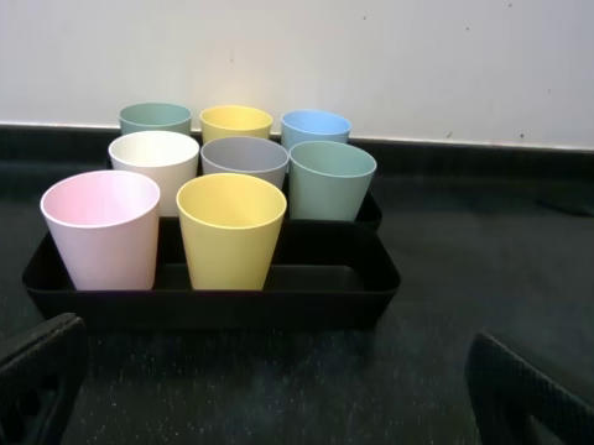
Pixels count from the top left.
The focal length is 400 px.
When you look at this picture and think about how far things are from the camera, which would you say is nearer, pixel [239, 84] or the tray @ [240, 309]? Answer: The tray @ [240, 309]
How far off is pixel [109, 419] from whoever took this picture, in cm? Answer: ~22.0 cm
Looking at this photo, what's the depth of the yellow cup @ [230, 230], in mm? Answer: ~238 mm
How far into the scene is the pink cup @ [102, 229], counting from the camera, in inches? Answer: ~8.8 in
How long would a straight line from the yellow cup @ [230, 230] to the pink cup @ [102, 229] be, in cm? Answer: ~7.5 cm
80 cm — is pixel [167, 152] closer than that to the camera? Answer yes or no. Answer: Yes
